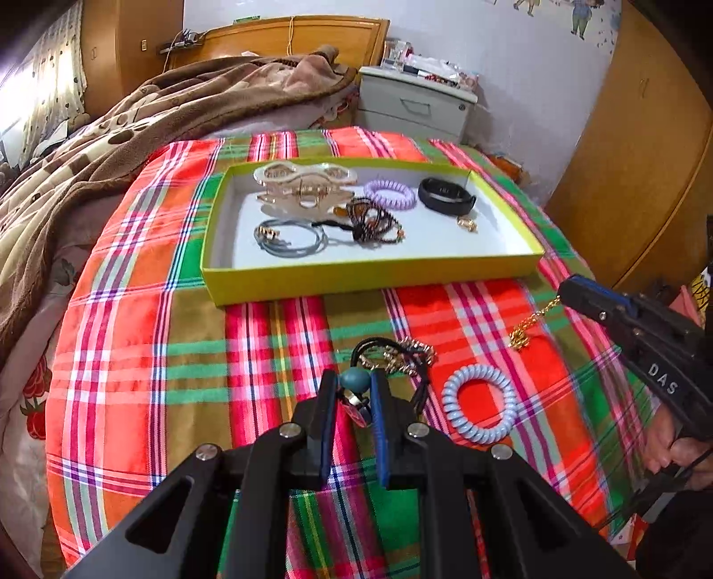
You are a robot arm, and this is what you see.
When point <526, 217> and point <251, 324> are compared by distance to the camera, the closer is point <251, 324>.
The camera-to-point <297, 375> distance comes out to 152 millimetres.
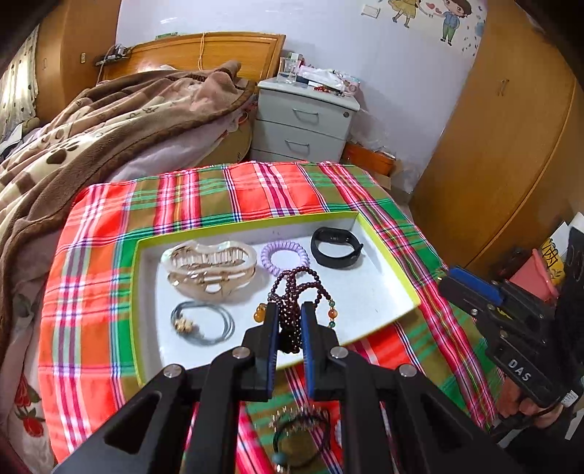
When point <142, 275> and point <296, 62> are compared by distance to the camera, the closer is point <142, 275>.
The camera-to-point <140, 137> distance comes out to 398 millimetres.
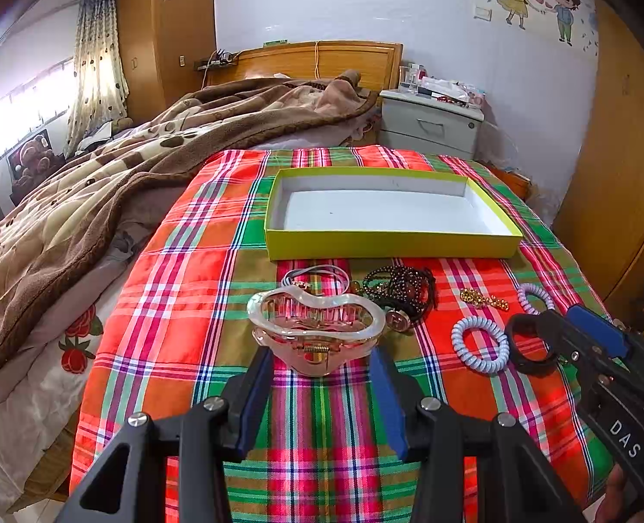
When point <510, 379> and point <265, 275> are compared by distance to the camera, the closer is point <510, 379>.
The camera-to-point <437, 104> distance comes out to 789 millimetres.
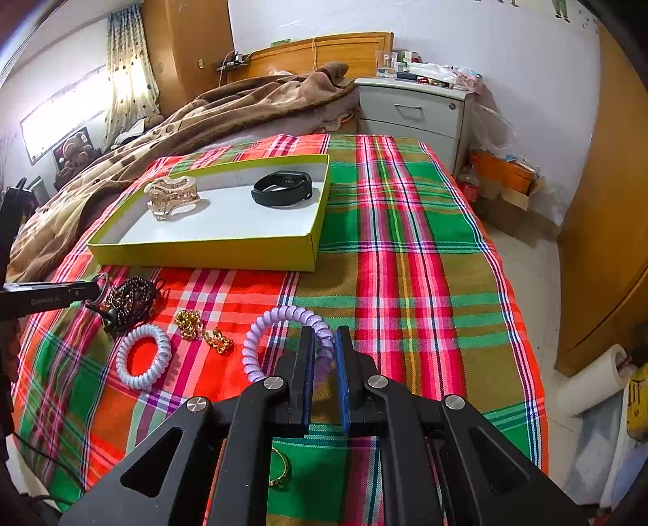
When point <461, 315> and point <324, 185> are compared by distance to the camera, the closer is point <461, 315>.
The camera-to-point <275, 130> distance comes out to 630 millimetres.
